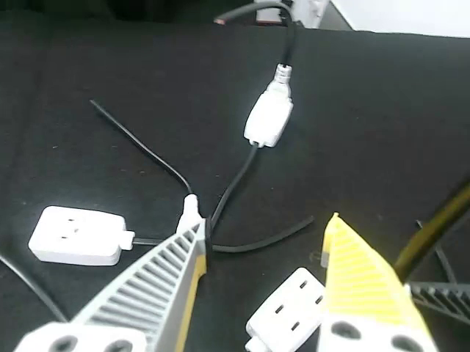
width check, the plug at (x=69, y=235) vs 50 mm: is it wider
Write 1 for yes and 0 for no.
0
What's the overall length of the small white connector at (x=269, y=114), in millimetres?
62 mm
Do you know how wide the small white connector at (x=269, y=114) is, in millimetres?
30 mm
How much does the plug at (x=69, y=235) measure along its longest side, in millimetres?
56 mm
